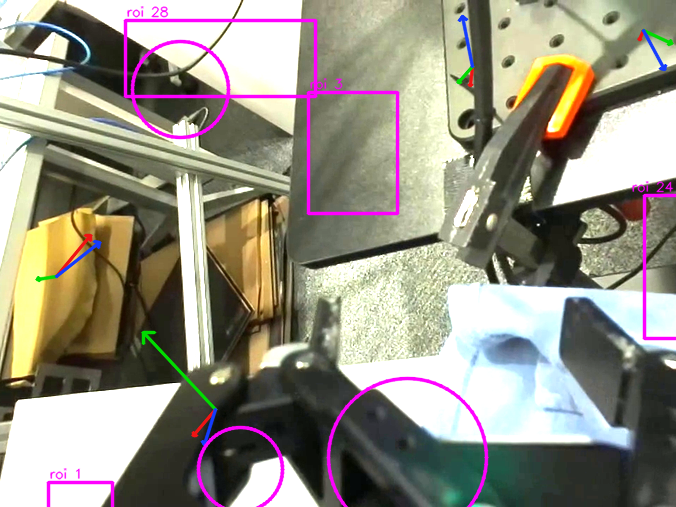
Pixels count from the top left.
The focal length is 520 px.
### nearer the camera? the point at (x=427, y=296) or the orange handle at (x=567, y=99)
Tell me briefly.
The orange handle at (x=567, y=99) is nearer.

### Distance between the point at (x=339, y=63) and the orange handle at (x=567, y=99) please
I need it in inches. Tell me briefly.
Estimated: 8.2 inches.

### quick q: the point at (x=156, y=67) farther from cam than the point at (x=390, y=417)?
Yes.

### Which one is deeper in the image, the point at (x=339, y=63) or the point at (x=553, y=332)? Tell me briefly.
The point at (x=339, y=63) sits farther back.

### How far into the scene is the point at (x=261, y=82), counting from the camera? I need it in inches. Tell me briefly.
Around 61.6 inches.

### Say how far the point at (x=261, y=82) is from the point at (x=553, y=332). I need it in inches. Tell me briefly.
Straight line: 58.5 inches.

